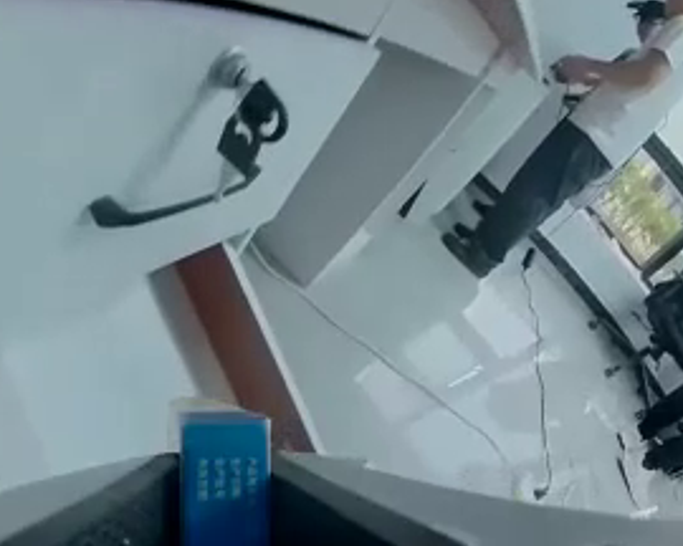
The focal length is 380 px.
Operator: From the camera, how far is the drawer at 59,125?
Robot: 10.0 centimetres
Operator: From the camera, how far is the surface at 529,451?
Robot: 138.3 centimetres
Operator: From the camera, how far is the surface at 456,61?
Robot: 51.4 centimetres
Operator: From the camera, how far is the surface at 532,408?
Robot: 154.4 centimetres
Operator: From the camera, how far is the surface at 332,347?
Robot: 100.8 centimetres
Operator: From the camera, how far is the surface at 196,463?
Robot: 8.7 centimetres
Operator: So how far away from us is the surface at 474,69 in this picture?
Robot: 62.4 centimetres
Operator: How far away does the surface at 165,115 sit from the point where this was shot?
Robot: 14.0 centimetres
